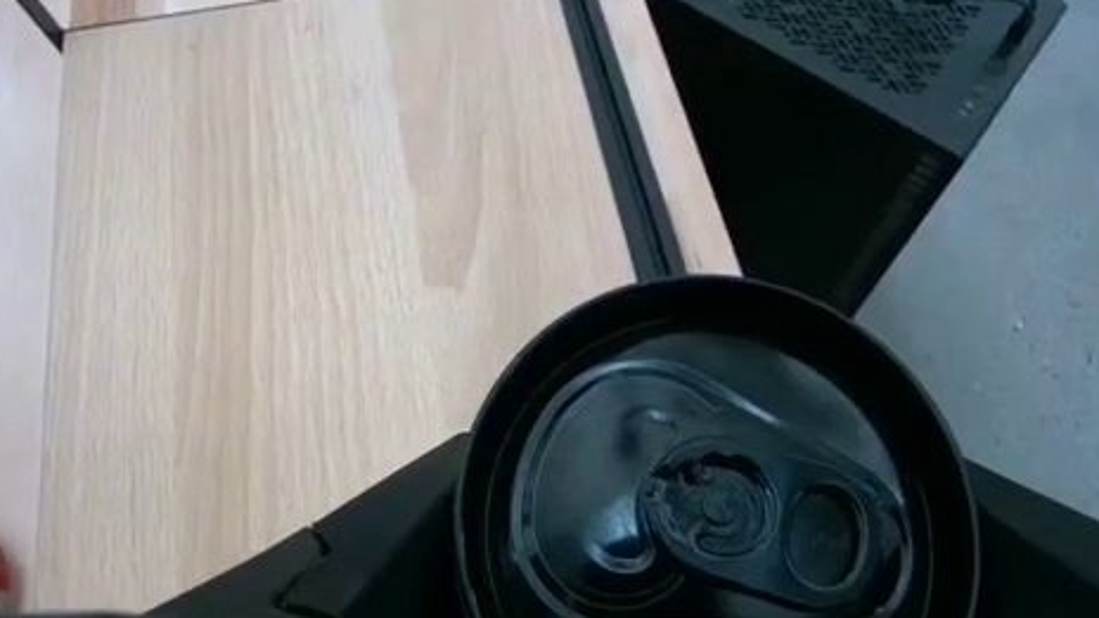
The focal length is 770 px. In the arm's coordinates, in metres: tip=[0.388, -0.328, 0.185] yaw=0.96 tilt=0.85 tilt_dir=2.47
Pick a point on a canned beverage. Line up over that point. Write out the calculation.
Canned beverage: pixel (707, 526)
Where the gripper would land: (691, 467)
Offset right in the image: about -0.005 m (measured parallel to the ground, though from here the point appears right of the landing spot)
Offset up in the image: about -0.018 m
Image right, in the arm's axes = (cos(yaw), sin(yaw)) = (cos(0.96), sin(0.96)) = (0.574, 0.819)
Image up, in the arm's axes = (-sin(yaw), cos(yaw)) = (-0.819, 0.574)
Move = offset right * image right + offset up * image up = -0.005 * (0.574, 0.819) + (-0.018) * (-0.819, 0.574) = (0.012, -0.014) m
Target = tip + move = (0.388, -0.328) + (0.012, -0.014) = (0.400, -0.342) m
Length of the move = sqrt(0.012^2 + (-0.014)^2) = 0.018 m
Lined up before the move (within 0.02 m)? 0.018 < 0.02, so yes
